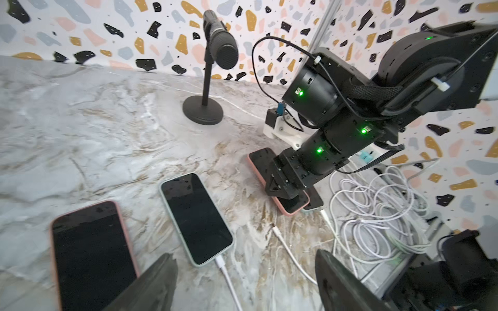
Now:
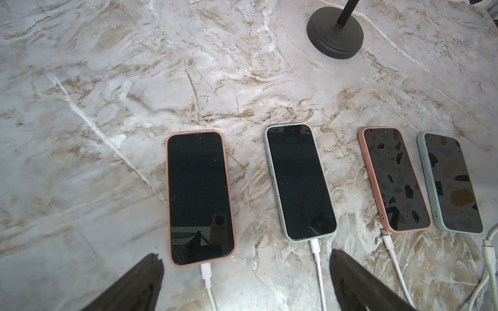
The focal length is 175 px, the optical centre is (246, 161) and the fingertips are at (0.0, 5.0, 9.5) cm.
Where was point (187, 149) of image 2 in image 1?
[77, 226]
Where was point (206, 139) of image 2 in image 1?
[97, 211]
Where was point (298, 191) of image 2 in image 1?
[197, 224]
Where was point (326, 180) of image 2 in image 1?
[218, 209]
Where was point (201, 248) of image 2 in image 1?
out of view
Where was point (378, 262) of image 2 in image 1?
[272, 253]
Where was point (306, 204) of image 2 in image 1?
[206, 231]
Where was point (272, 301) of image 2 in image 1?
out of view
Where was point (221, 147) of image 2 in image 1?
[116, 213]
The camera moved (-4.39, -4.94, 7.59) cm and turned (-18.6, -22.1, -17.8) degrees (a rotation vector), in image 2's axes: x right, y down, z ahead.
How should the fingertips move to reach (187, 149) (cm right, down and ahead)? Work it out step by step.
Match in image 1: (77, 226)
Lens distortion: small, but non-square pixels can throw off triangulation
Estimated depth: about 22.0 cm
Right of the camera: about -7.3 cm
Down from the camera: about -1.4 cm
Offset = (right, down, depth) - fingertips = (-7.3, -1.4, 22.0) - (0.0, 5.0, 9.5) = (-7.3, -6.4, 12.5) cm
If I closed now, would that point be between the fingertips? no
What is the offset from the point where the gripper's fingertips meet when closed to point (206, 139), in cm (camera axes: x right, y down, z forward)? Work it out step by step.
Match in image 1: (97, 211)
Lens distortion: small, but non-square pixels can throw off triangulation
Estimated depth: about 22.8 cm
Right of the camera = (x - centre x) * depth / focal length = (206 - 246) * 22.8 / 175 = -5.2 cm
Down from the camera = (y - centre y) * depth / focal length = (139 - 161) * 22.8 / 175 = -2.9 cm
Offset = (right, down, depth) - fingertips = (-5.2, -2.9, 22.8) - (0.0, 5.0, 9.5) = (-5.2, -7.9, 13.3) cm
If I closed now, would that point be between the fingertips? no
